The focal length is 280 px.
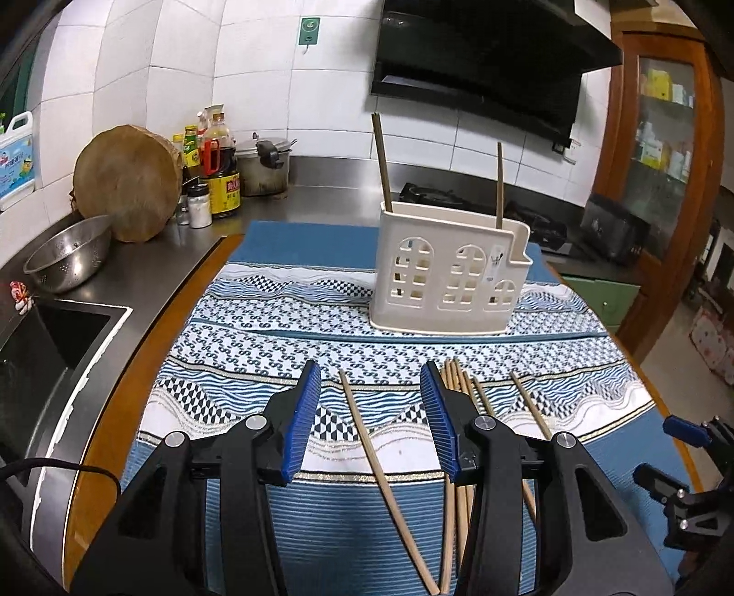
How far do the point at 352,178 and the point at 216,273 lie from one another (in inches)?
29.26

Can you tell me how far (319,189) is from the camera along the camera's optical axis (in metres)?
0.973

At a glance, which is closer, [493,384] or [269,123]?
[493,384]

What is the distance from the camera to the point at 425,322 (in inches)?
13.23

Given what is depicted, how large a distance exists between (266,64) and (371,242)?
0.872 meters

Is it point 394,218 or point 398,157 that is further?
point 398,157

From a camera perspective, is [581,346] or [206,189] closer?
[581,346]

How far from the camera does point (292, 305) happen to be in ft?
1.164

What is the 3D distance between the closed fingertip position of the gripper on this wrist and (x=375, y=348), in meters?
0.193

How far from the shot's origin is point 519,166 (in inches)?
40.37

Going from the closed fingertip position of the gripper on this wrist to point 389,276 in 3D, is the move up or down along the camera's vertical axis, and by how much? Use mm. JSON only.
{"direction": "up", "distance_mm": 57}

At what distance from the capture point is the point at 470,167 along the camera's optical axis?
3.385ft

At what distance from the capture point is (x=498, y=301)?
0.328 meters

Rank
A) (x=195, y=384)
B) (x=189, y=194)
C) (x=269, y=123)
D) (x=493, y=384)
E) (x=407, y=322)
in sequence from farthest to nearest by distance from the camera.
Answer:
(x=269, y=123), (x=189, y=194), (x=407, y=322), (x=493, y=384), (x=195, y=384)

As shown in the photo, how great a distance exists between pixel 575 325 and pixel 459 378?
265 millimetres

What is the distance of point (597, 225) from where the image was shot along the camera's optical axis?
844 mm

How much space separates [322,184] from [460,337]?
0.881 m

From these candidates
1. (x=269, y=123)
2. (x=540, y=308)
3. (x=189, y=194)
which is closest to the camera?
(x=540, y=308)

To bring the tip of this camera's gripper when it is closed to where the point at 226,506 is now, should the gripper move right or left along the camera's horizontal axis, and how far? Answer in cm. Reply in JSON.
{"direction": "left", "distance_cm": 3.2}

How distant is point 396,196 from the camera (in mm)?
987

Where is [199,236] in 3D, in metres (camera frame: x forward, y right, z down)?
(0.570, -0.404, -0.142)

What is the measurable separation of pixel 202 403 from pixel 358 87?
1065mm

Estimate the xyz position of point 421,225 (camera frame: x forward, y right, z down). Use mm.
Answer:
(273, 51, -71)

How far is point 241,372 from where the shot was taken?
26.6 centimetres

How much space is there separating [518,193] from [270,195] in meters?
1.016

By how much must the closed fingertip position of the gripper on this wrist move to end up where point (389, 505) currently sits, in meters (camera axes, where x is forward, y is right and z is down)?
(0.045, 0.015, 0.127)

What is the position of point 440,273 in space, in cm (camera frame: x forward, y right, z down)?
(30.2, 7.6, -2.5)
